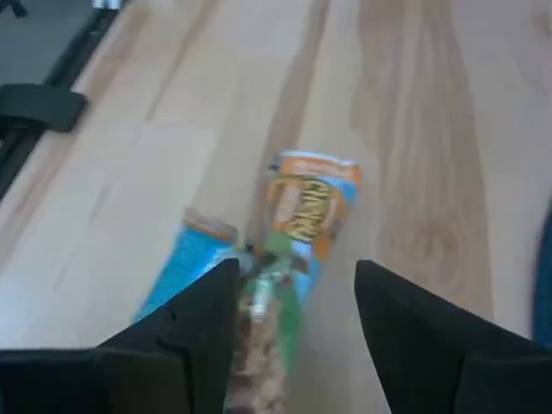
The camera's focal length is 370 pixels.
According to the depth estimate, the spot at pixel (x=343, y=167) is 16.6 centimeters from the camera.
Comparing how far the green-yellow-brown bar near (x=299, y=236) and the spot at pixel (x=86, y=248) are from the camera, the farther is the spot at pixel (x=86, y=248).
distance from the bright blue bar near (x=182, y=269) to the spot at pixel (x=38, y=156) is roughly 11.5 centimeters
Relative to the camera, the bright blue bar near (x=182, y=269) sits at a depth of 14.4 centimeters.
